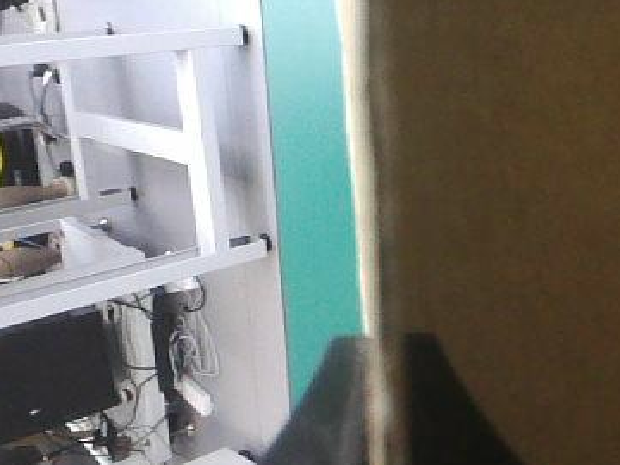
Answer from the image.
pixel <145, 81> range from camera = 3.06 m
pixel <142, 219> or pixel <345, 424> farther away = pixel <142, 219>
pixel <95, 371> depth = 3.45 m
true distance pixel <52, 343> to pixel <345, 424> = 3.39 m
d(pixel <142, 219>, pixel <95, 371>) = 0.61 m
pixel <52, 343> camera range = 3.33 m
distance between pixel <83, 434> and pixel <116, 414> = 0.34 m
